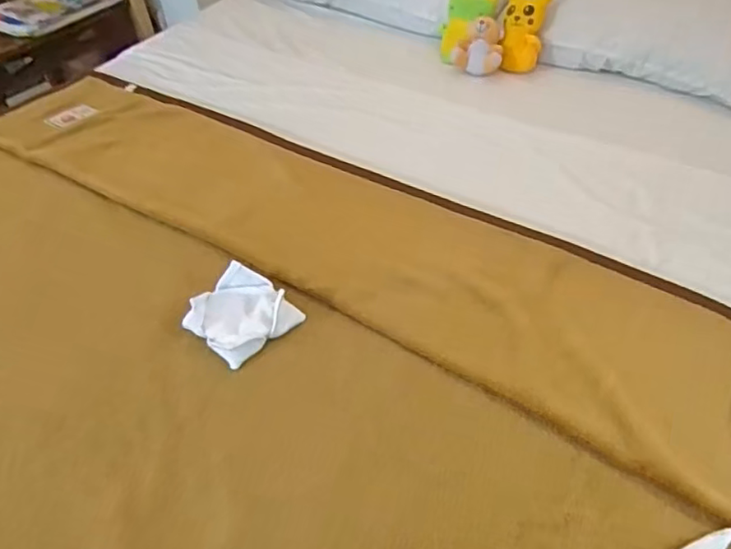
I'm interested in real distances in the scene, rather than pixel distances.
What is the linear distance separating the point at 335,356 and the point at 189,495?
0.242 metres

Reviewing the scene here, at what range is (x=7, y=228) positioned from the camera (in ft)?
3.399

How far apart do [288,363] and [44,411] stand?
11.88 inches

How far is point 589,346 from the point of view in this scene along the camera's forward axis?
75.3 centimetres

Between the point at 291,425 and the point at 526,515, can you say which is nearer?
the point at 526,515

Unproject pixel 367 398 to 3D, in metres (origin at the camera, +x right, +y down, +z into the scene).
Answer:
(0.005, 0.159, 0.756)

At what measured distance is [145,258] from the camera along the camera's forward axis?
958 millimetres

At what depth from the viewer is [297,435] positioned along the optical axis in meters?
0.724

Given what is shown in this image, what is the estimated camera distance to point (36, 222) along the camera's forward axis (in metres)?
1.044

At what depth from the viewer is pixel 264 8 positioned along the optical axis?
1.663 meters

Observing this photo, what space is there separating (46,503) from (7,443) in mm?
110

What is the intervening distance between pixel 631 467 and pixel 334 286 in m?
0.475

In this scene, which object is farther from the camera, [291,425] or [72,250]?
[72,250]

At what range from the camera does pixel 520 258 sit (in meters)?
0.873

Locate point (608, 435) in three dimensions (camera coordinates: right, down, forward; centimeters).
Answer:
(28.6, 18.9, 66.2)

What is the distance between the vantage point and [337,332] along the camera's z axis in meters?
0.836

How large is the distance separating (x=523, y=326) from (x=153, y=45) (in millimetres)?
1247

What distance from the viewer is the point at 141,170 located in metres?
1.113

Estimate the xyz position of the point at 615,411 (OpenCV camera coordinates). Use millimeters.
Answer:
(303, 167, 684)

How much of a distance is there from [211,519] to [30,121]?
0.937m

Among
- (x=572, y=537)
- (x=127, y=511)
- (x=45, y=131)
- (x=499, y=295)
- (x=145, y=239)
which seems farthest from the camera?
(x=45, y=131)

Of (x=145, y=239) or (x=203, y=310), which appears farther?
(x=145, y=239)

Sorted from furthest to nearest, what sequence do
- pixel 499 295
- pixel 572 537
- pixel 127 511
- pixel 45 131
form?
pixel 45 131
pixel 499 295
pixel 127 511
pixel 572 537
